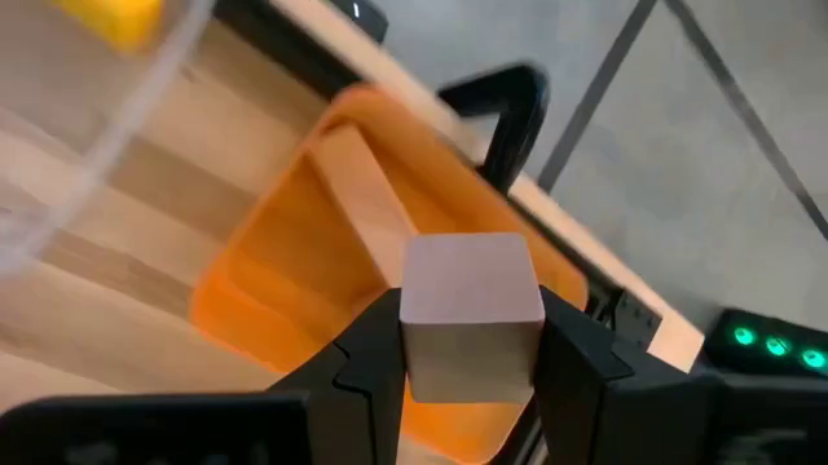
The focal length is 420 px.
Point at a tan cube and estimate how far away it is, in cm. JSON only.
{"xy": [468, 317], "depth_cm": 9.0}
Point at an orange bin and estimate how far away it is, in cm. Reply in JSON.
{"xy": [325, 284], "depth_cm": 25.2}
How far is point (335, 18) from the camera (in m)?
0.230
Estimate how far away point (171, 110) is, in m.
0.207
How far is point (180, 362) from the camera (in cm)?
22.3
